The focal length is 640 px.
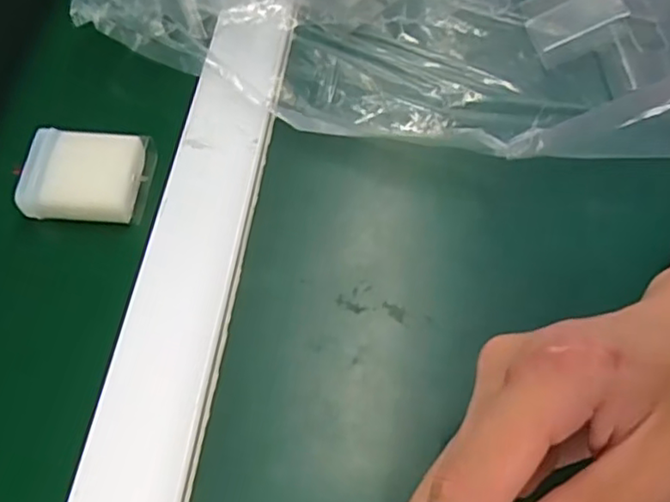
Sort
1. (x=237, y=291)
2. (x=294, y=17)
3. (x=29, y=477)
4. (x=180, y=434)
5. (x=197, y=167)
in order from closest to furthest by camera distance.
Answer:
(x=180, y=434) → (x=237, y=291) → (x=197, y=167) → (x=294, y=17) → (x=29, y=477)

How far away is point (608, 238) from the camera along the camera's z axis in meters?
0.298

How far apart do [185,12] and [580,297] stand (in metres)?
0.237

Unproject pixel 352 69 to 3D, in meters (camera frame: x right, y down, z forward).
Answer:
(0.009, -0.094, 0.333)

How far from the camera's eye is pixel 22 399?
604 mm

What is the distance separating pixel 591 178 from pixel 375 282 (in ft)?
0.388

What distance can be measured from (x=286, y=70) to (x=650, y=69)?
19.8 cm

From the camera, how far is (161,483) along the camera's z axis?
9.05 inches

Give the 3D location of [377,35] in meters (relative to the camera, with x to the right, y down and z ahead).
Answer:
(0.023, -0.117, 0.348)

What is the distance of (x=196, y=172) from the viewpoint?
0.299 meters

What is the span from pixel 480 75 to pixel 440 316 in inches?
5.54

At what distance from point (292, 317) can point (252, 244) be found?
0.131 ft

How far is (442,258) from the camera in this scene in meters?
0.287

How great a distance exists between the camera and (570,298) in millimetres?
281

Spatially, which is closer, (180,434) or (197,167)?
(180,434)

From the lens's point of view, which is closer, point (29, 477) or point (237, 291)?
point (237, 291)

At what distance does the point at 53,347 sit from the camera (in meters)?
0.618

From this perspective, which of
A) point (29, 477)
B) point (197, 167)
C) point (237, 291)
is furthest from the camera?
point (29, 477)

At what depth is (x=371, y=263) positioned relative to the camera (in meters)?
0.282

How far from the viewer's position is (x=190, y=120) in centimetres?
31.6

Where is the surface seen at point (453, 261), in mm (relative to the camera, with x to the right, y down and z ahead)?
(53, 5, 287)

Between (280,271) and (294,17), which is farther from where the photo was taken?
(294,17)

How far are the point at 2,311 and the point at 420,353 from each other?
0.491 meters
